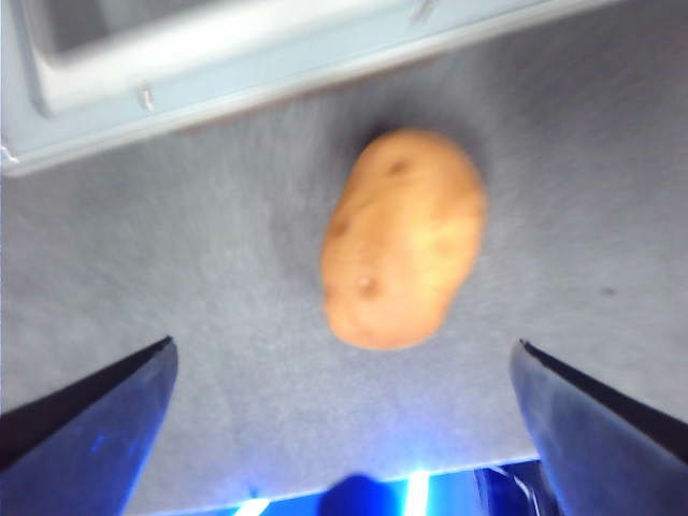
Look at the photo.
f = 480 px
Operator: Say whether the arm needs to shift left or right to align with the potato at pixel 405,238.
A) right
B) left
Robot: A) right
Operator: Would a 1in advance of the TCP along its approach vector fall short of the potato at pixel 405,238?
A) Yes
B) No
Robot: A) Yes
